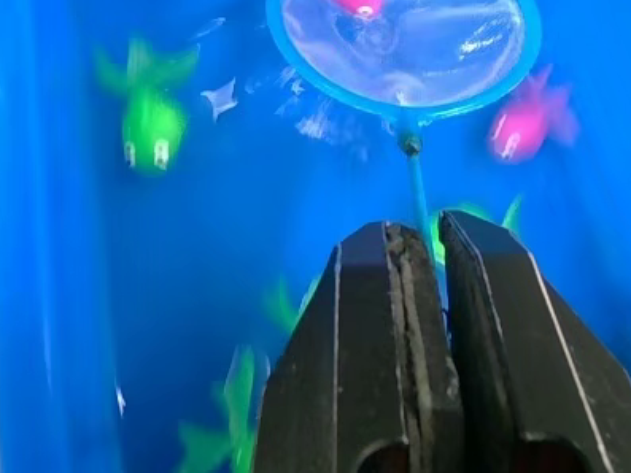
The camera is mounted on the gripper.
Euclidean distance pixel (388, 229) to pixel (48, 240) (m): 0.071
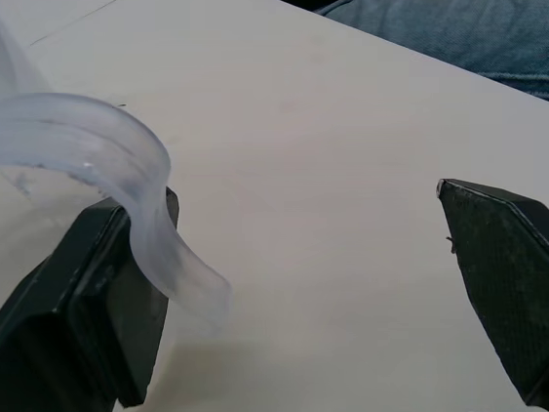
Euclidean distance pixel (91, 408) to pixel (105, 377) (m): 0.006
